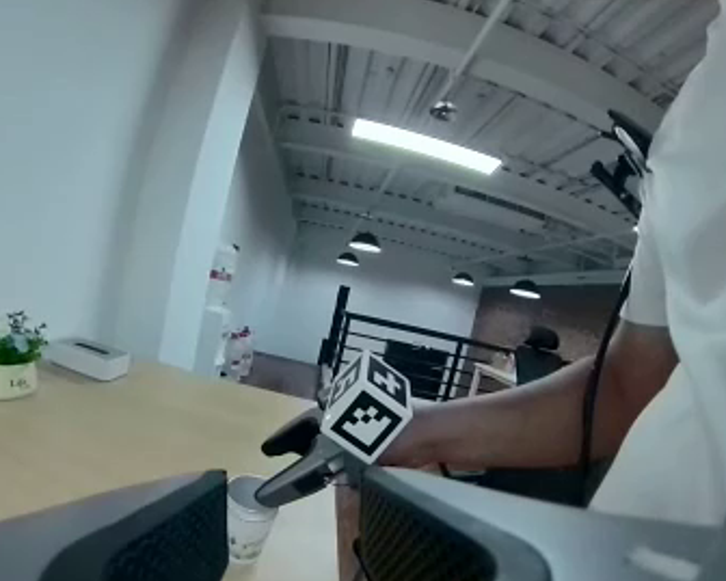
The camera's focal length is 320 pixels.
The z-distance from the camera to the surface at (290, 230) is 442.6 cm.
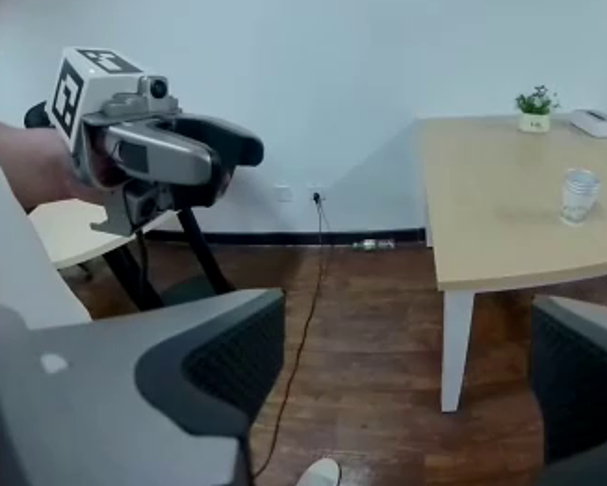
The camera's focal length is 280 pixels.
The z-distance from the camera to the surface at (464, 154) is 73.7 cm.
